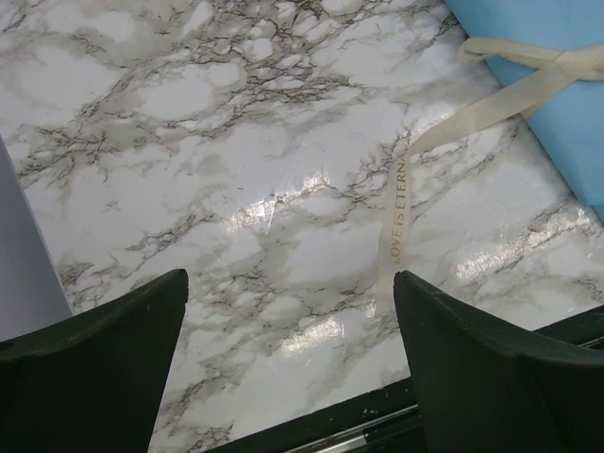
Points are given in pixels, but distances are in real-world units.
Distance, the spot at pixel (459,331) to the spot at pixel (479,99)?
Around 33.0 cm.
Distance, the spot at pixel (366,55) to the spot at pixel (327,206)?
Around 15.2 cm.
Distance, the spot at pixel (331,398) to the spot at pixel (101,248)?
Around 28.6 cm.
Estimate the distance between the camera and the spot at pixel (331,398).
Around 37.4 cm.
